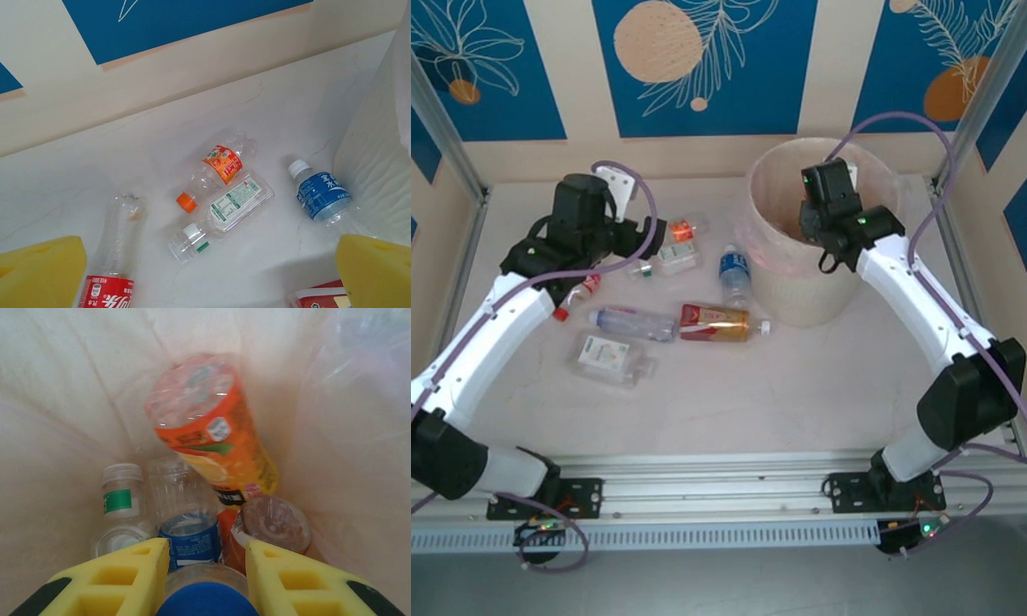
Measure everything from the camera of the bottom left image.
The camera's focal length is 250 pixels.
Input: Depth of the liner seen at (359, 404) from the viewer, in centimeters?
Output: around 12.9 cm
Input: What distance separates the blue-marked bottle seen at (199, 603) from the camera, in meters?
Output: around 0.054 m
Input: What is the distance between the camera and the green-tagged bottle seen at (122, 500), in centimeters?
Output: around 24.8 cm
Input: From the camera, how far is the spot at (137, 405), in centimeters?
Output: around 22.7 cm
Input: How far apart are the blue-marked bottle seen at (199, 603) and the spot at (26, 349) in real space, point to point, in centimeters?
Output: around 16.9 cm
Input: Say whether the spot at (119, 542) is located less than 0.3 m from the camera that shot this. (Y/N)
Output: Y
